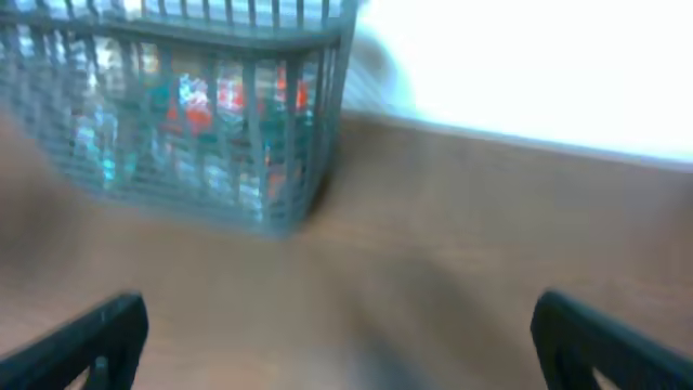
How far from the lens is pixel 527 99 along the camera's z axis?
0.633m

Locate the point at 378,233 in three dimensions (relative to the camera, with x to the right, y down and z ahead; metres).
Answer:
(0.048, 0.054, 0.478)

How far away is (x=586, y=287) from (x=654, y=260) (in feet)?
0.420

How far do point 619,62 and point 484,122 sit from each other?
22.3 cm

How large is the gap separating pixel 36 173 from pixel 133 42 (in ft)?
1.311

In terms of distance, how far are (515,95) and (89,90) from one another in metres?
0.635

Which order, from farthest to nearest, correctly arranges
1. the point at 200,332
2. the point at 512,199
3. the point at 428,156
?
the point at 428,156, the point at 512,199, the point at 200,332

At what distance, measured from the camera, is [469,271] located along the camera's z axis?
439 mm

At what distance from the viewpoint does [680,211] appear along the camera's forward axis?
0.545 m

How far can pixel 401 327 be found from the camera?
0.379 m

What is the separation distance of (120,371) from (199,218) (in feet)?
1.243

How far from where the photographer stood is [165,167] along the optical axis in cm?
37.9

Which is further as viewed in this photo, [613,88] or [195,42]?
[613,88]

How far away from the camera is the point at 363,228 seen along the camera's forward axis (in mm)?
484

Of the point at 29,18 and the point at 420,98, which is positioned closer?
the point at 29,18

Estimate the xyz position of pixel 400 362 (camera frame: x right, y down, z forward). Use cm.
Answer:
(5.7, 17.0, 35.2)

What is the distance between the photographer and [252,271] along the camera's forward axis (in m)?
0.421

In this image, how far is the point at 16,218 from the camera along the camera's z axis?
0.463 meters

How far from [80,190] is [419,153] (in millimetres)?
534

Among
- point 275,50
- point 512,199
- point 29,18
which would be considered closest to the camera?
point 275,50

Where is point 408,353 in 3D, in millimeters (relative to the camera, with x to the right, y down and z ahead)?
(67, 164, 358)

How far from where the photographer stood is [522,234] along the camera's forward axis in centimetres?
49.1

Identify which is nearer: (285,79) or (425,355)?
(285,79)
